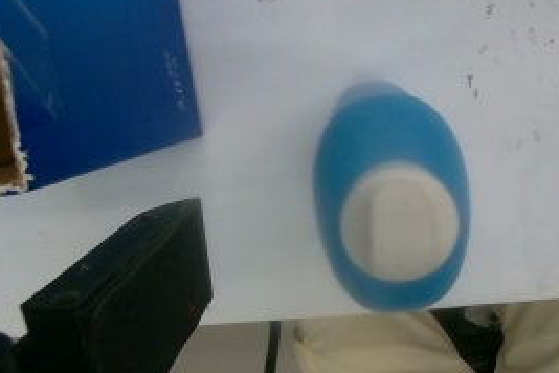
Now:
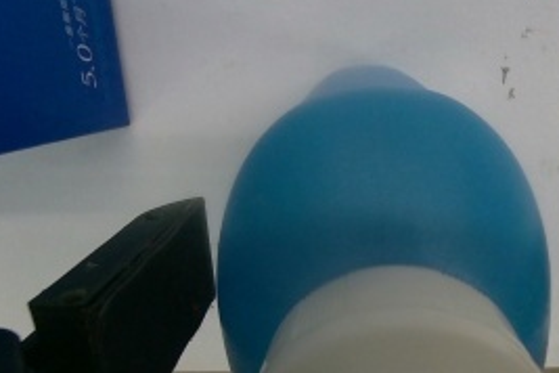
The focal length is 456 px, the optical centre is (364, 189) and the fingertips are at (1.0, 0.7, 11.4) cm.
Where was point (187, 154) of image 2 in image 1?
[243, 155]
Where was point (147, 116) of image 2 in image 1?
[214, 128]
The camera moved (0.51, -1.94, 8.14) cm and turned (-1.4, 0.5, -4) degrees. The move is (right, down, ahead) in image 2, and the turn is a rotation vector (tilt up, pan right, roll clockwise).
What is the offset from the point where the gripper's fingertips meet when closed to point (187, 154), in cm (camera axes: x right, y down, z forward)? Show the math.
In image 1: (243, 155)
Lens distortion: small
Corrected for the turn = (243, 155) rotated by (1.4, -0.5, 4) degrees = (242, 135)
Parallax in x = 242 − 187 = 55 px
Pixels from centre = 242 − 364 = -122 px
Depth = (focal length × move right − pixels from centre × move ahead) / parallax = (456 × 0.51 − (-122) × 8.14) / 55 = (232.56 − (-993.08)) / 55 = 1225.64 / 55 = 22.3 cm
Right of the camera = (x − centre x) × depth / focal length = (187 − 364) × 22.3 / 456 = -8.7 cm
Down from the camera = (y − centre y) × depth / focal length = (154 − 189) × 22.3 / 456 = -1.7 cm
Offset = (right, down, depth) − fingertips = (-8.7, -1.7, 22.3) − (1.0, 0.7, 11.4) = (-9.7, -2.4, 10.9) cm
Would closing now pinch that exact spot? no
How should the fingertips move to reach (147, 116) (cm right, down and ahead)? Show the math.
In image 1: (214, 128)
Lens distortion: small
Corrected for the turn = (214, 128) rotated by (1.4, -0.5, 4) degrees = (214, 106)
Parallax in x = 214 − 147 = 67 px
Pixels from centre = 214 − 364 = -150 px
Depth = (focal length × move right − pixels from centre × move ahead) / parallax = (456 × 0.51 − (-150) × 8.14) / 67 = (232.56 − (-1221)) / 67 = 1453.56 / 67 = 21.7 cm
Right of the camera = (x − centre x) × depth / focal length = (147 − 364) × 21.7 / 456 = -10.3 cm
Down from the camera = (y − centre y) × depth / focal length = (116 − 189) × 21.7 / 456 = -3.5 cm
Offset = (right, down, depth) − fingertips = (-10.3, -3.5, 21.7) − (1.0, 0.7, 11.4) = (-11.3, -4.2, 10.3) cm
Would closing now pinch that exact spot? no
